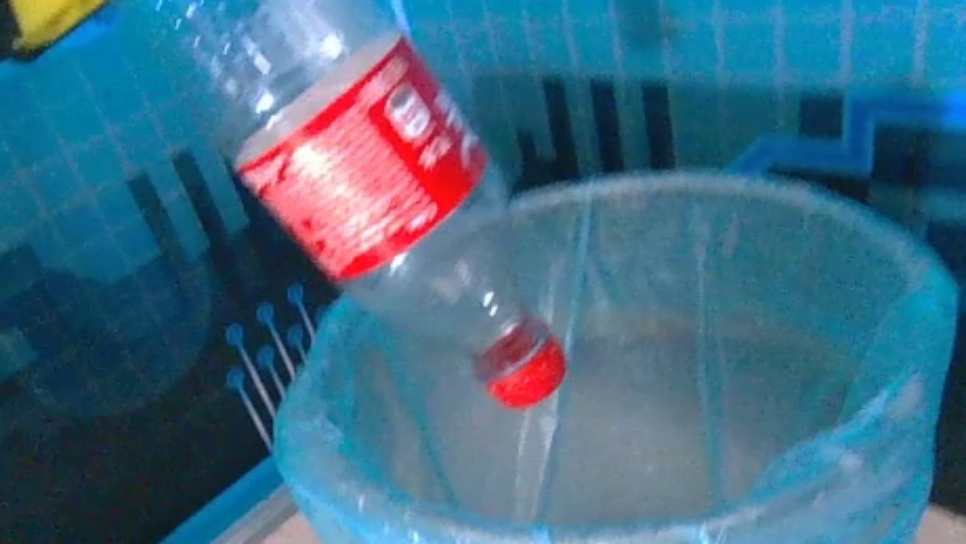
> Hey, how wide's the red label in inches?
2.4 in.
